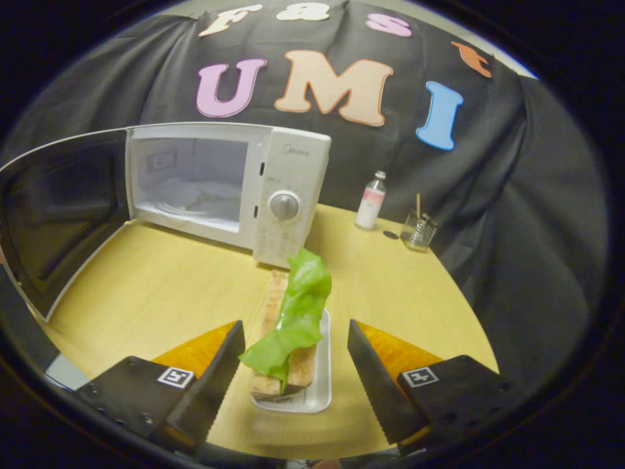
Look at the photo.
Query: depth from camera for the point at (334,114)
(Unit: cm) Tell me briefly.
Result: About 58.2 centimetres.
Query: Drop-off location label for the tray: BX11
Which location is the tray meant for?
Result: The tray is meant for location BX11.
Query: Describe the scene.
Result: A two-jawed gripper is over a yellow table, with a lettuce leaf on a piece of bread in a white tray between its jaws. Behind it are an open white microwave, a bottle and a clear cup. Colourful letters are fixed to a dark curtain at the back.
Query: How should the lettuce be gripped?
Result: Pinch it gently with light pressure, since the leaf is soft and tears easily.
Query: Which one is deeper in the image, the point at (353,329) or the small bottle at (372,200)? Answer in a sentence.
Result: The small bottle at (372,200) is the farther one.
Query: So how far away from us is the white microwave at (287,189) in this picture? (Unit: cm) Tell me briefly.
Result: Estimated at 28.7 centimetres.
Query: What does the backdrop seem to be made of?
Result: It seems to be made of dark fabric.
